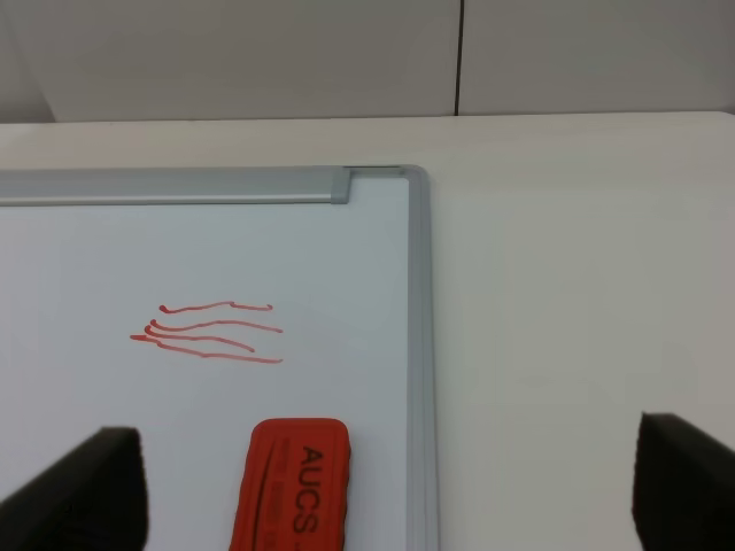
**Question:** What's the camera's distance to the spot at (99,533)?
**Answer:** ~101 millimetres

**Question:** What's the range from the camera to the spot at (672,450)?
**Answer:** ~104 millimetres

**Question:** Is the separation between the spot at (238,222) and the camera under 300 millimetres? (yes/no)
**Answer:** no

